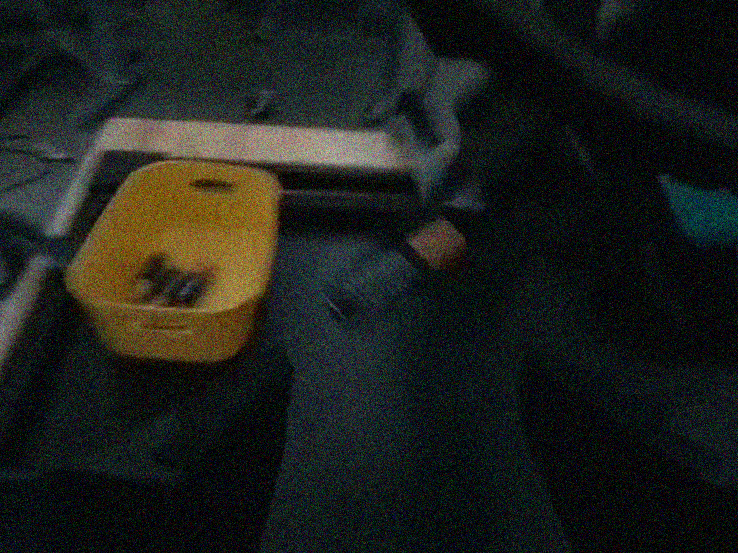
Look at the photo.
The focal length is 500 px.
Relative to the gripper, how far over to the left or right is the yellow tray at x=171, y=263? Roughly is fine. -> 14 cm left
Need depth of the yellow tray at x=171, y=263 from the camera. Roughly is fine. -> 35 cm
